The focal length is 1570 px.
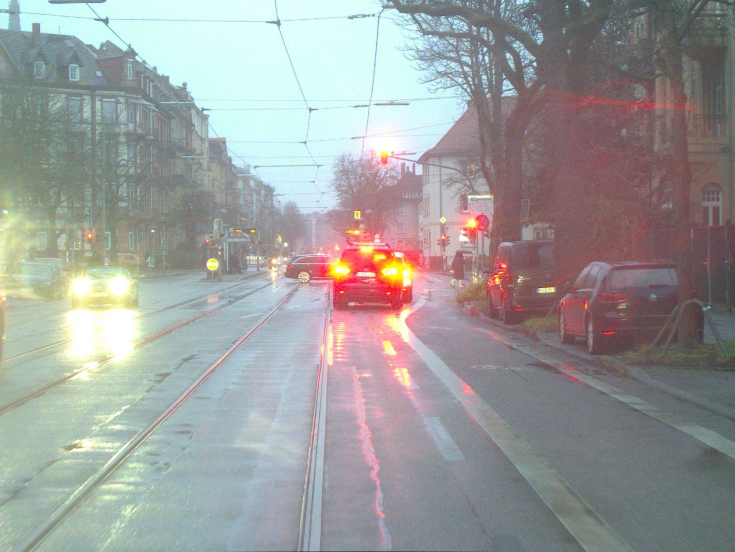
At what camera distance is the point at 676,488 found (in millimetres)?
10422

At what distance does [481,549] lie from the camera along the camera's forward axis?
8085mm

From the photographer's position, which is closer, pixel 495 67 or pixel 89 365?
pixel 89 365

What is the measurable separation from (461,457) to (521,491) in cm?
177

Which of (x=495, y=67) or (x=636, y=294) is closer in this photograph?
(x=636, y=294)

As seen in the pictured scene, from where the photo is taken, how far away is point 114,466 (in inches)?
441

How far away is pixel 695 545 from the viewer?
848 centimetres

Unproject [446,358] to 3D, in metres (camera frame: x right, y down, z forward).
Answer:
(1.13, 1.17, 22.49)

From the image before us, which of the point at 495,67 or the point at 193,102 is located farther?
the point at 193,102

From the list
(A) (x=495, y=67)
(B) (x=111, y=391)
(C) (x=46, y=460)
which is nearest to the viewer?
(C) (x=46, y=460)

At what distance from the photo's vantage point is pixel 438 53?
54506 mm

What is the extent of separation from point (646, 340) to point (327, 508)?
1529 cm

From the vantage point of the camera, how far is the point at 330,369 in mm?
20037

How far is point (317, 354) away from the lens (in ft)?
74.6

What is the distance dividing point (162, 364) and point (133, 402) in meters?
4.85

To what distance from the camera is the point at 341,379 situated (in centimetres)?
1868

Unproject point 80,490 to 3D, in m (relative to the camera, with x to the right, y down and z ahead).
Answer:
(-1.85, 1.37, 10.12)

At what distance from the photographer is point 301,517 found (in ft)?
29.7

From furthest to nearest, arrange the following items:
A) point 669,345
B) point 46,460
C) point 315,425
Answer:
point 669,345 → point 315,425 → point 46,460

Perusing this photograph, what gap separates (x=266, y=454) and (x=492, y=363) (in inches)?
400

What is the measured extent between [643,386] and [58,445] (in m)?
8.65

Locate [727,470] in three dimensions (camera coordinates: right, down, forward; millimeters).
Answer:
(2563, 1371, 11233)

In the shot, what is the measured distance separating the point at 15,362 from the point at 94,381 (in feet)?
9.86
